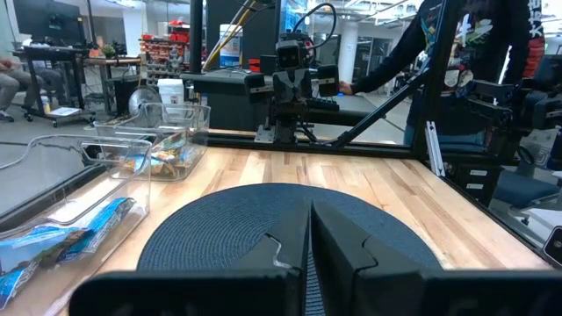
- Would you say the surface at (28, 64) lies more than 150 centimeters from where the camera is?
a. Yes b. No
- a. Yes
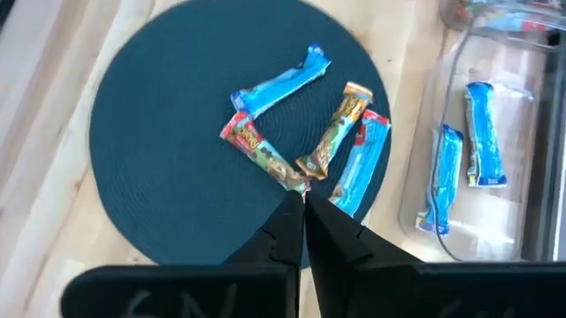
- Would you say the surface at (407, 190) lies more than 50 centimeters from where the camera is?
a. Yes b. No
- b. No
